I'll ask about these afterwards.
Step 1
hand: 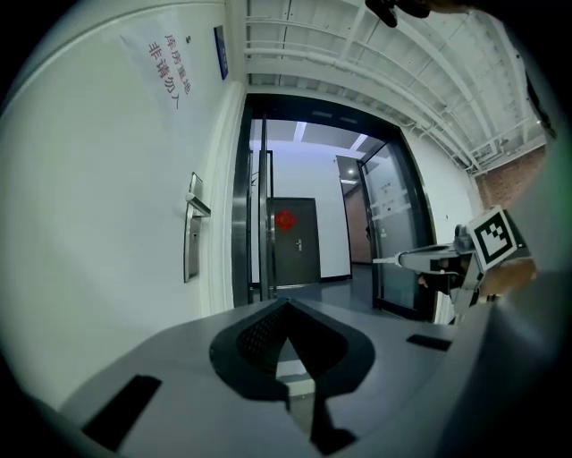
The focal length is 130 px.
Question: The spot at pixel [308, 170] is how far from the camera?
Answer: About 362cm.

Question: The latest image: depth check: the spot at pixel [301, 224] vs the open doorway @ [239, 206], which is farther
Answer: The spot at pixel [301, 224].

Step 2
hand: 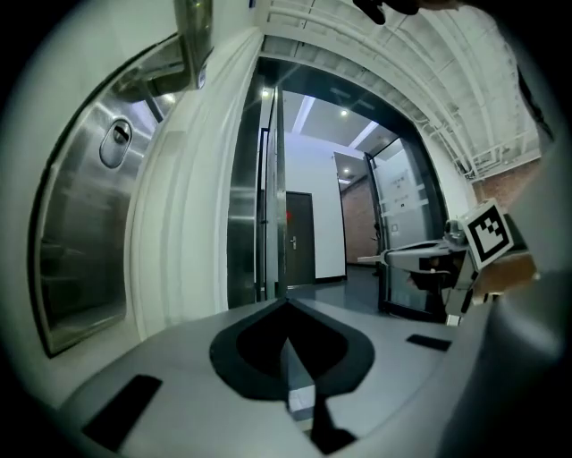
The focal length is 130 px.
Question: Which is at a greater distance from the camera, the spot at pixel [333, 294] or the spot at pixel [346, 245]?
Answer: The spot at pixel [346, 245].

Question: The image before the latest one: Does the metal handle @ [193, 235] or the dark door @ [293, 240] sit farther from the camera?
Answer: The dark door.

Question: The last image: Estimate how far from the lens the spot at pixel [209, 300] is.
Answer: About 15cm.

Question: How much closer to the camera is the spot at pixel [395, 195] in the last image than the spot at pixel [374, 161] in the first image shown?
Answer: 22cm.

